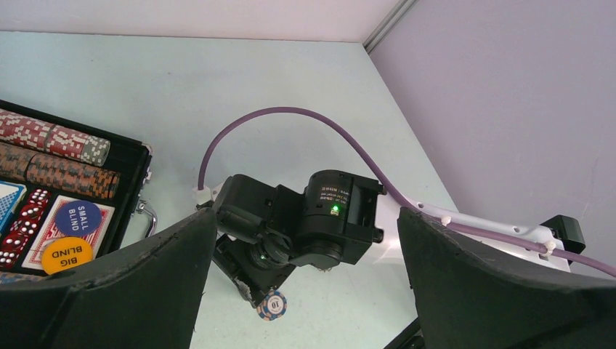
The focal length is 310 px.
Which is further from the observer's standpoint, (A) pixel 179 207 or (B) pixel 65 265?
(A) pixel 179 207

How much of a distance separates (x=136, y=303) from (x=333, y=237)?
0.188m

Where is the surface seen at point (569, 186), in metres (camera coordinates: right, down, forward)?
(0.572, 0.024, 0.682)

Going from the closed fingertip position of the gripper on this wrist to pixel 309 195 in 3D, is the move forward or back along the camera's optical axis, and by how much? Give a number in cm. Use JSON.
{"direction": "forward", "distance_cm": 13.7}

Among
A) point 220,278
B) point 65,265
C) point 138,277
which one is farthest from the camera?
point 220,278

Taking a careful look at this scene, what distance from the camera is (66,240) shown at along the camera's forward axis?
0.376m

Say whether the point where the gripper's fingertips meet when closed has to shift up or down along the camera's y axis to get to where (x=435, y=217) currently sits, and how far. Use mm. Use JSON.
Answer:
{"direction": "down", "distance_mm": 21}

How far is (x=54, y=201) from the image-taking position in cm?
38.9

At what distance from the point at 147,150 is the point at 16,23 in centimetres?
28.1

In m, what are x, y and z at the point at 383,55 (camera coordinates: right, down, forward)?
(0.228, -0.372, 0.966)

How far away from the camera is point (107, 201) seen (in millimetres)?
417

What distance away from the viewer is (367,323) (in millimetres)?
566

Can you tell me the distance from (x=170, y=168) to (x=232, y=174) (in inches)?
4.08

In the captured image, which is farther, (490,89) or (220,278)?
(490,89)

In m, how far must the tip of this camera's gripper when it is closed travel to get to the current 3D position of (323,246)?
0.119

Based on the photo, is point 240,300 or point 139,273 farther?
point 240,300

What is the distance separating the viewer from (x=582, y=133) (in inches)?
25.36

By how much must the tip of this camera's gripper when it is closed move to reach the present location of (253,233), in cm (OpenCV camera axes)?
(-5.1, 3.6, 14.2)

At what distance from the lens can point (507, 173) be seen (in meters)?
0.773

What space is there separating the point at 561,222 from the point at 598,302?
13.19 inches

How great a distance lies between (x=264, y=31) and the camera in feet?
2.390

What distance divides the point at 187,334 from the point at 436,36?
918 millimetres

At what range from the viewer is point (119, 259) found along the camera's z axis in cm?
8.5

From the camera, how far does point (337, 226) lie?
25.6 centimetres

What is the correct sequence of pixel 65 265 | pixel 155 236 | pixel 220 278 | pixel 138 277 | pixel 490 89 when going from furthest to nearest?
pixel 490 89
pixel 220 278
pixel 65 265
pixel 155 236
pixel 138 277

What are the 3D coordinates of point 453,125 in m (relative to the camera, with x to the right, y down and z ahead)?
(0.393, -0.137, 0.849)

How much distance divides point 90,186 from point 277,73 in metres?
0.459
